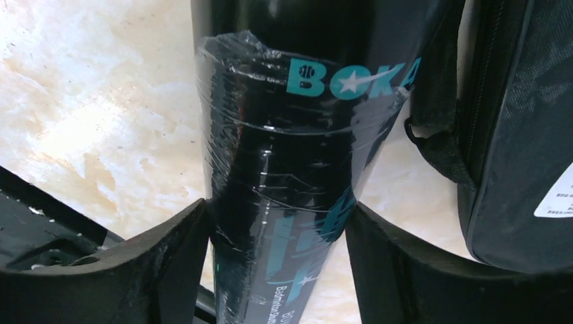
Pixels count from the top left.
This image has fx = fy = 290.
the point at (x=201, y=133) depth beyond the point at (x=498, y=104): 0.04 meters
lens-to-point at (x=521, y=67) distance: 0.11 meters
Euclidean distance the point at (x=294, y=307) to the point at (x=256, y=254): 0.06 meters
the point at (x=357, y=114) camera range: 0.08 meters
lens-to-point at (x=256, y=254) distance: 0.12 meters
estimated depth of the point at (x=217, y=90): 0.08 meters
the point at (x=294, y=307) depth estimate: 0.15 meters
